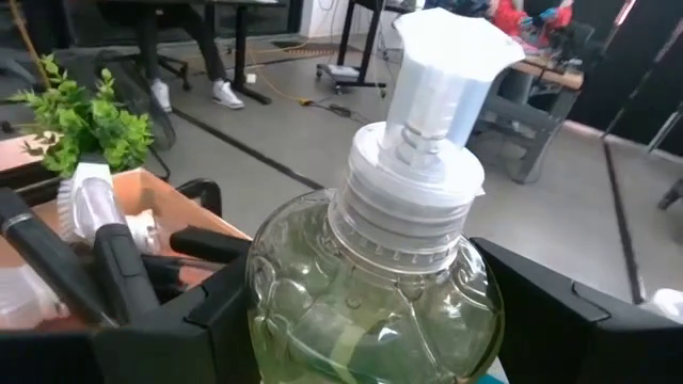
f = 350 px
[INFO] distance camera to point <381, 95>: 3.7 m.
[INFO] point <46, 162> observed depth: 0.4 m.
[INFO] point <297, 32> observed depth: 5.2 m.
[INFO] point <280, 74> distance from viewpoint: 3.7 m.
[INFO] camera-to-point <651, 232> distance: 2.5 m.
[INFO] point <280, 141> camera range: 2.5 m.
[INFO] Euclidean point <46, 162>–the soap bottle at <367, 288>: 0.4 m.
